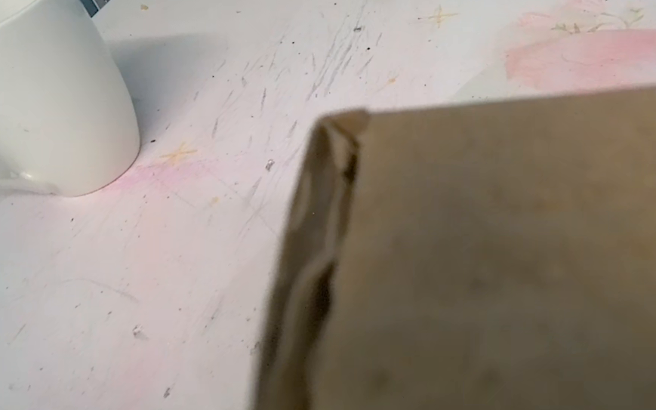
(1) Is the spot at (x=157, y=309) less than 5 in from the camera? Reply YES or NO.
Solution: NO.
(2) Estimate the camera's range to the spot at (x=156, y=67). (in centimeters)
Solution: 41.4 cm.
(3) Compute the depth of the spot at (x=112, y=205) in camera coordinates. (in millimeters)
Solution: 318 mm.
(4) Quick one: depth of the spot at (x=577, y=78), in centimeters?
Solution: 27.2 cm.
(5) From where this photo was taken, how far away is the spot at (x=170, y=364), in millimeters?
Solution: 237 mm.
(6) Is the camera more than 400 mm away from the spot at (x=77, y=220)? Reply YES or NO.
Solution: NO.
